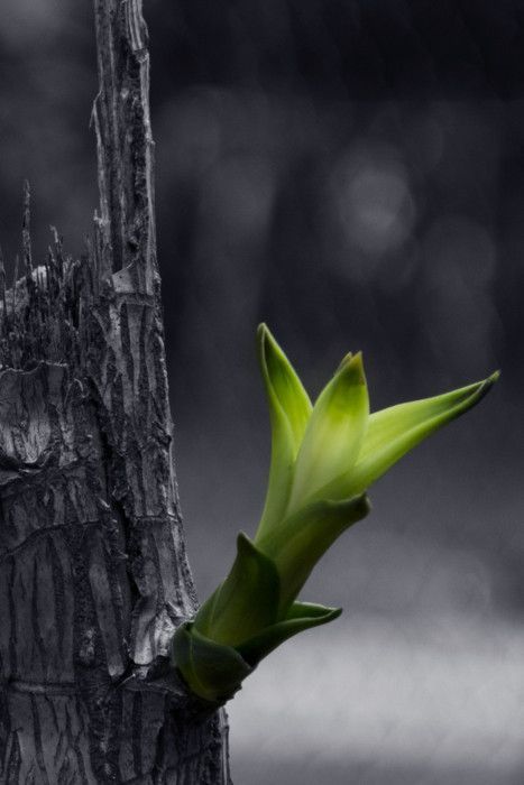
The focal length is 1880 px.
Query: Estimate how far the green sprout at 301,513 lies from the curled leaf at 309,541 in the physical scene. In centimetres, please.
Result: Approximately 0.5cm.
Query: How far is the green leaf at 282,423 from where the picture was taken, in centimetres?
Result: Maybe 33.0cm.
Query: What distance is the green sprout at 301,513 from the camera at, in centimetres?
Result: About 32.1cm from the camera.
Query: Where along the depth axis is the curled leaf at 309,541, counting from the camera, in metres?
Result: 0.322m, roughly.
